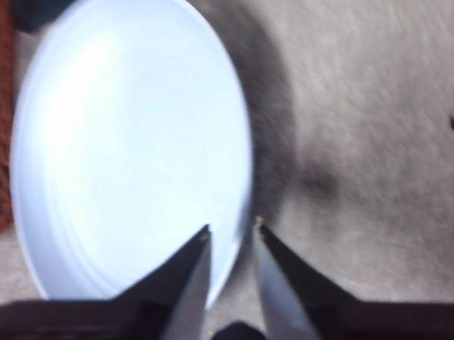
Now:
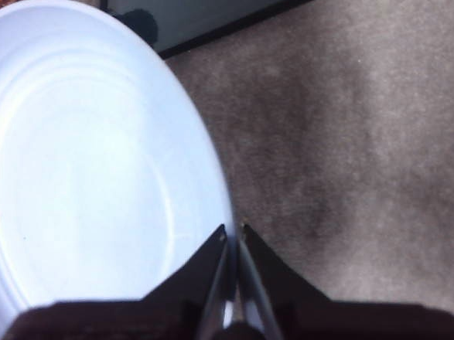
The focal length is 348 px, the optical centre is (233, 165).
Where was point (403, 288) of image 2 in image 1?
[342, 217]
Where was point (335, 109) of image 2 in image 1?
[268, 38]
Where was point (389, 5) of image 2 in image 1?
out of view
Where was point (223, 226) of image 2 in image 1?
on the gripper
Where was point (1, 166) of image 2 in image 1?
out of view
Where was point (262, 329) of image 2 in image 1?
on the gripper
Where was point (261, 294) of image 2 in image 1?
on the gripper
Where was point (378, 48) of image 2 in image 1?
out of view
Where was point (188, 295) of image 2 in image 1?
on the gripper
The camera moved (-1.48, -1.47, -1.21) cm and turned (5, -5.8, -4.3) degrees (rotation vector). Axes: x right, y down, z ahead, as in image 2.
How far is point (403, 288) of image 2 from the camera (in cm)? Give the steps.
In image 1: (342, 217)
Lens distortion: small
With the camera's turn undone = (342, 217) rotated by (-5, 5.8, 4.3) degrees = (379, 261)
Parallax in y = 261 - 288 = -27 px
Pixels from centre = 261 - 165 = 96 px
Depth = (focal length * move down - pixels from centre * move ahead) / parallax = (348 * (-1.47) - 96 * (-1.21)) / (-27) = (-511.56 - (-116.16)) / (-27) = -395.4 / (-27) = 14.6 cm
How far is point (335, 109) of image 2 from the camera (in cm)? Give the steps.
In image 1: (268, 38)
Lens distortion: small
With the camera's turn undone = (268, 38) rotated by (-5, 5.8, 4.3) degrees = (311, 74)
Parallax in y = 74 - 109 = -35 px
Pixels from centre = 74 - 165 = -91 px
Depth = (focal length * move down - pixels from centre * move ahead) / parallax = (348 * (-1.47) - (-91) * (-1.21)) / (-35) = (-511.56 - 110.11) / (-35) = -621.67 / (-35) = 17.8 cm
